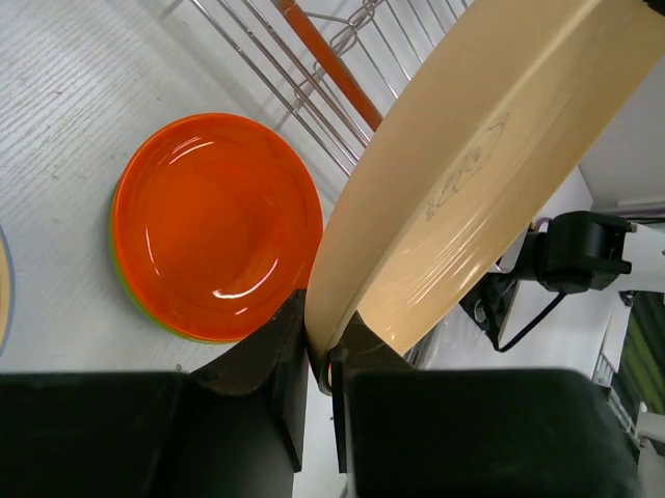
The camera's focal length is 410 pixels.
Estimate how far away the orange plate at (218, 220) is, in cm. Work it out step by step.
True size ~ 14.6 cm
Edges: (135, 295), (293, 153)
Size in the image = sqrt((293 - 135)**2 + (295 - 153)**2) = 212 px
Distance = focal length * true size / size in the image = 410 * 14.6 / 212 = 28.2 cm
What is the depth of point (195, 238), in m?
0.27
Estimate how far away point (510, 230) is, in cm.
22.3
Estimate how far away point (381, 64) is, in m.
0.41
